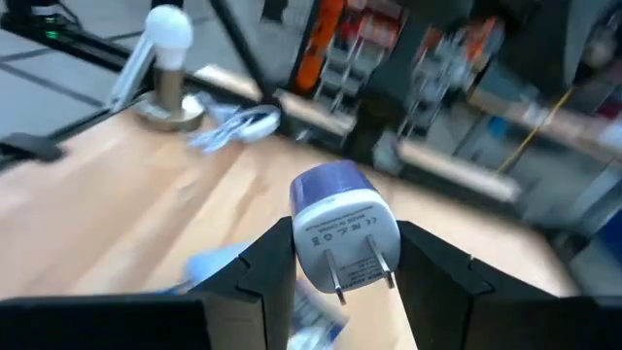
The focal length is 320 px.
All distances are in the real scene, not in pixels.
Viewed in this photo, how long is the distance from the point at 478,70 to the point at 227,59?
2.07 m

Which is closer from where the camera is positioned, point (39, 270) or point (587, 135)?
point (39, 270)

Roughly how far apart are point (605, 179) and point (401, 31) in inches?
131.88

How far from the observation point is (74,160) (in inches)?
13.57

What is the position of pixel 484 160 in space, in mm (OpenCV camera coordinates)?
(1757, -161, 3187)

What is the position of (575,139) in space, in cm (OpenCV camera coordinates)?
(168.7, -23.8, 198.6)

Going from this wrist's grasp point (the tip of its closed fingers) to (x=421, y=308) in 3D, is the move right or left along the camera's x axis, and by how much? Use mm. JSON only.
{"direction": "right", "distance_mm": 17}

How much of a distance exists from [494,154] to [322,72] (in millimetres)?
2133

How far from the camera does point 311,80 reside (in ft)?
8.60

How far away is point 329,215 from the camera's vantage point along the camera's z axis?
8.3 cm

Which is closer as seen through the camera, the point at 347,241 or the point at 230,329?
the point at 230,329

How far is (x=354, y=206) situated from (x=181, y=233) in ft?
0.92

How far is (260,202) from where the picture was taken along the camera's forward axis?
0.40 meters

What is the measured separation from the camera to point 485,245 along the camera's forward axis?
1.610 ft

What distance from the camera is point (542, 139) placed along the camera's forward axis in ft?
8.89

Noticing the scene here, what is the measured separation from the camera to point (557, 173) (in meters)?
3.60

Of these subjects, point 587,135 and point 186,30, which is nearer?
point 186,30

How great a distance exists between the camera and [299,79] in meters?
2.63

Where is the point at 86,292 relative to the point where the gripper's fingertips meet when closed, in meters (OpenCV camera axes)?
(-0.188, 0.072, 0.134)

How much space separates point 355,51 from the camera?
2413mm

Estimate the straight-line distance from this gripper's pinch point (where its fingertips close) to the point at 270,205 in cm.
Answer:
29.6

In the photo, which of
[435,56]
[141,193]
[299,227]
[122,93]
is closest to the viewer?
[299,227]

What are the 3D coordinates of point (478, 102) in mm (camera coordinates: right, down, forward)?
(1055, -471, 1980)

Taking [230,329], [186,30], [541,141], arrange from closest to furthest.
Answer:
1. [230,329]
2. [186,30]
3. [541,141]

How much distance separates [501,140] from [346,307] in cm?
372.8

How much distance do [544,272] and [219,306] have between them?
1.970 feet

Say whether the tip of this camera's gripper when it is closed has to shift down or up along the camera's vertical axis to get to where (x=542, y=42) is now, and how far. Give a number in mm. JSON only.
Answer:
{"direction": "up", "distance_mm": 85}
